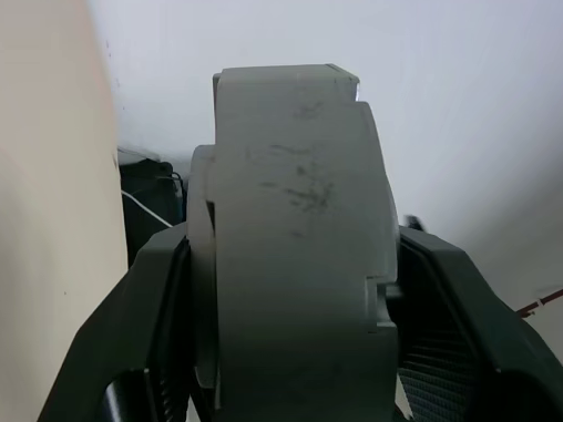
The estimated depth of the housing seen at (290, 265) from the camera is 7.0 centimeters.
Relative to the camera, the point at (417, 366) sits at a depth of 7.7 centimeters.
In this image, the depth of the point at (263, 378) is roughly 6.9 centimeters.
The depth of the point at (358, 244) is 7.2 centimeters.
The direct distance between the point at (263, 378) and the housing seen at (290, 265) works out to 1.8 centimeters.
Measured from the camera, the point at (243, 298) is 6.8 centimeters away.
Looking through the camera, the point at (384, 421) is about 7.3 centimeters away.
Relative to the camera, the point at (356, 114) sits at a depth of 8.7 centimeters.
